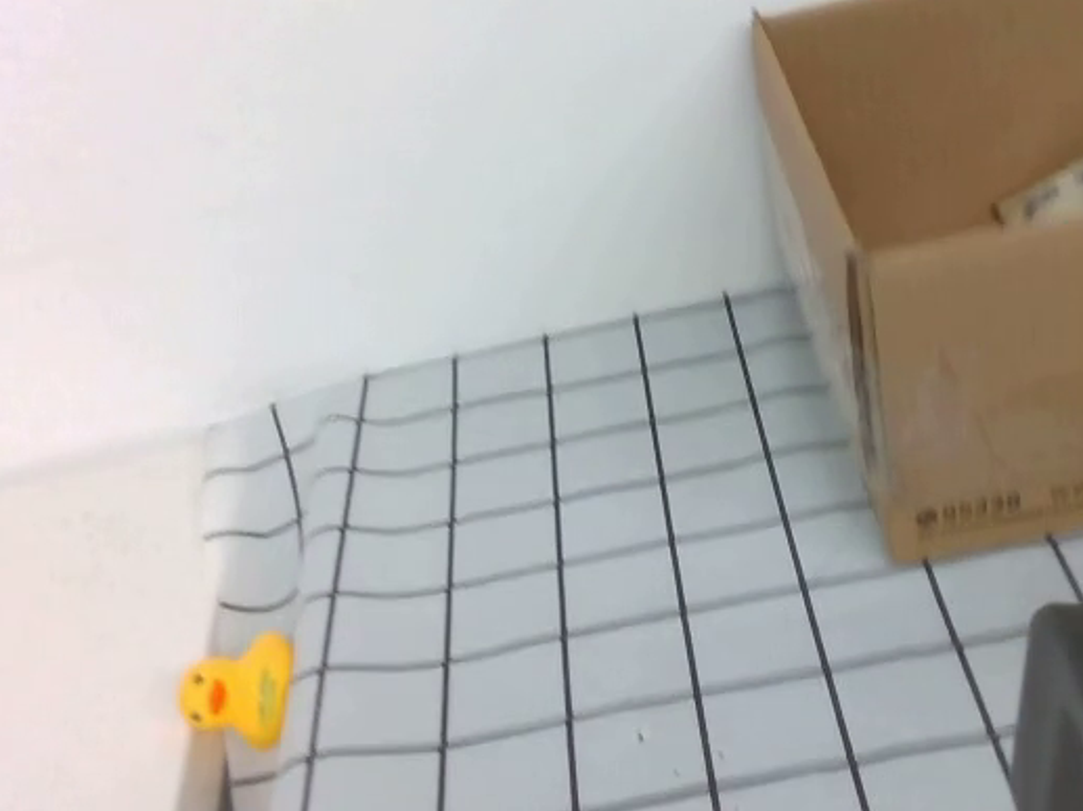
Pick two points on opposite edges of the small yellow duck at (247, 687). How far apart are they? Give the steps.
Physical size: about 4.4 cm
Endpoints: (183, 677), (287, 694)
Apparent size = sqrt((287 - 183)^2 + (694 - 677)^2) = 105 px
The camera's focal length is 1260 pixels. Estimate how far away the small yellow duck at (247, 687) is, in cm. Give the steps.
Depth = focal length * physical size / apparent size = 1260 * 4.4 / 105 = 52.8 cm
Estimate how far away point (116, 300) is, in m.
0.640
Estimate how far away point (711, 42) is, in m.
0.589
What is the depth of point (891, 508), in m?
0.477
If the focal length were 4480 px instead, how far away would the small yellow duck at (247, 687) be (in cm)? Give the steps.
Depth = focal length * physical size / apparent size = 4480 * 4.4 / 105 = 187.7 cm
